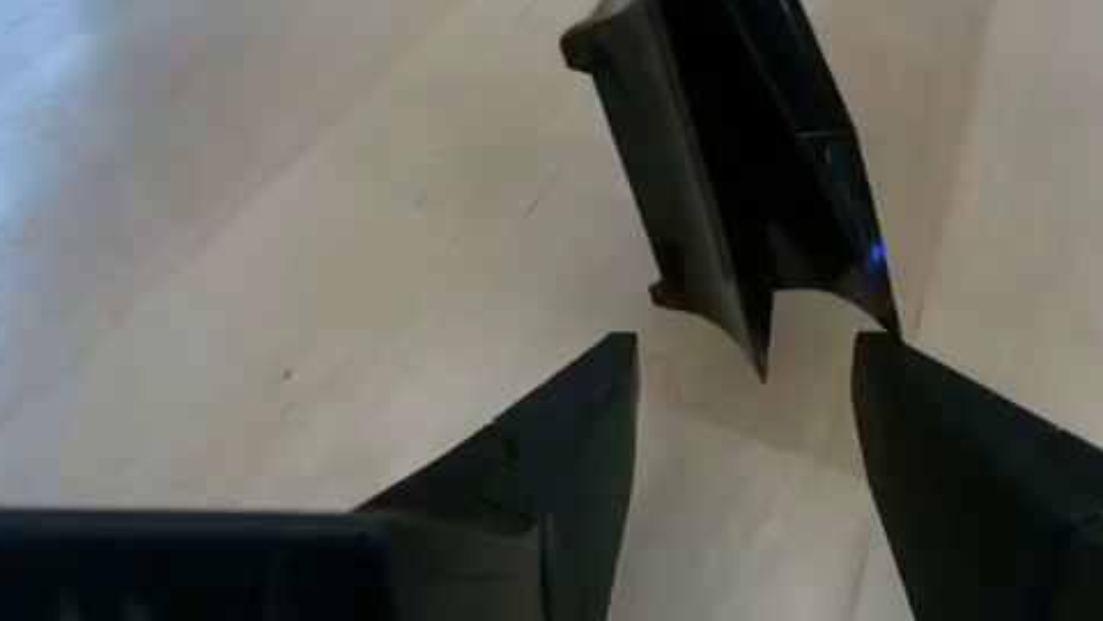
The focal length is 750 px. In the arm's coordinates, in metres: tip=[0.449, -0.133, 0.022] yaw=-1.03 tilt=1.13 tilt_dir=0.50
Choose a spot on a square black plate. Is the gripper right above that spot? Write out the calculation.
Square black plate: at (738, 159)
Where the gripper would land: (705, 443)
Offset right in the image ≈ 0.001 m
Offset up in the image ≈ 0.017 m
Image right, in the arm's axes = (cos(yaw), sin(yaw)) = (cos(-1.03), sin(-1.03)) = (0.515, -0.857)
Image up, in the arm's axes = (-sin(yaw), cos(yaw)) = (0.857, 0.515)
Move = offset right × image right + offset up × image up = 0.001 × (0.515, -0.857) + 0.017 × (0.857, 0.515) = (0.015, 0.008) m
Target = tip + move = (0.449, -0.133) + (0.015, 0.008) = (0.464, -0.125) m
Distance to move = √(0.015² + 0.008²) = 0.017 m
Lined up (within 0.02 m)? 0.017 < 0.02, so yes
